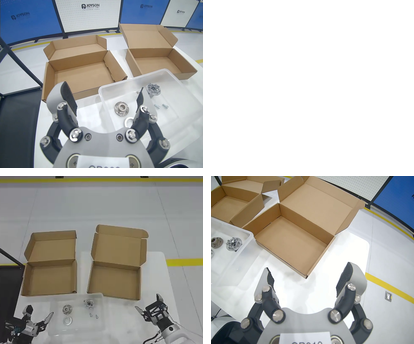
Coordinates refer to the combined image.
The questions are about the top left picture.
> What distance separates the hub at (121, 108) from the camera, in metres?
0.304 m
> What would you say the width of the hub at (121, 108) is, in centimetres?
5.6 cm
